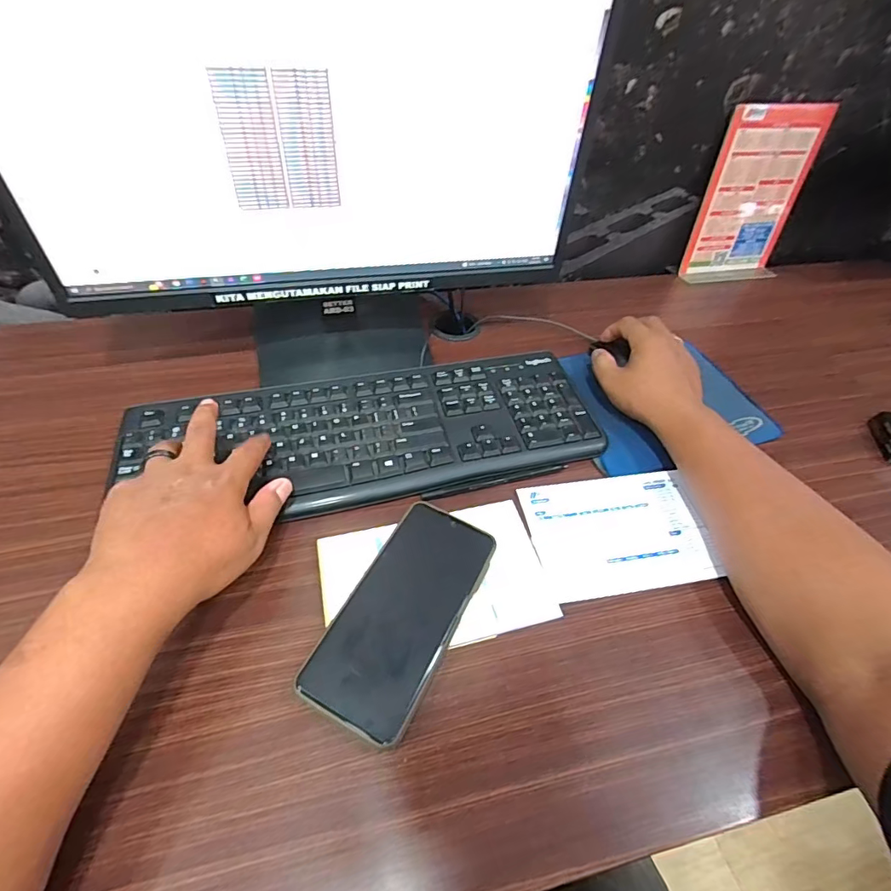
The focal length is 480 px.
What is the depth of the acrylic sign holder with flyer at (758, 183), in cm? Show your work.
Edges: (789, 103), (715, 281)
Real size: about 27.1 cm
Size in the image = sqrt((789 - 715)^2 + (281 - 103)^2) = 193 px
Depth = focal length * real size / size in the image = 480 * 27.1 / 193 = 67.4 cm
